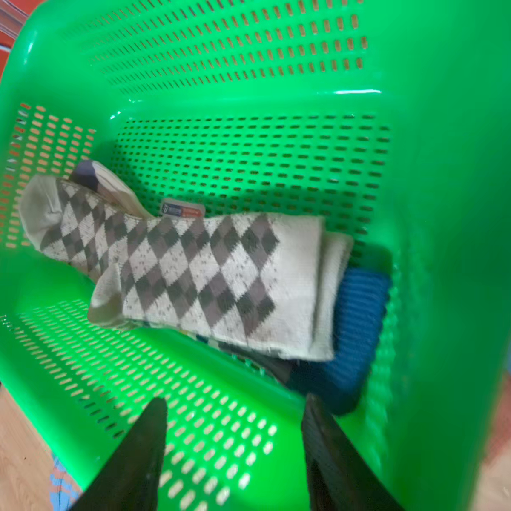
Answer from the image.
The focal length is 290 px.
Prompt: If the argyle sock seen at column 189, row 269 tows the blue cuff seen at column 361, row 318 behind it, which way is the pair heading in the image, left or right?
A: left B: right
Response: A: left

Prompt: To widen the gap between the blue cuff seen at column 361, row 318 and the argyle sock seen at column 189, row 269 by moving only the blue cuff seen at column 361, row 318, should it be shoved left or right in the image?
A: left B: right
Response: B: right

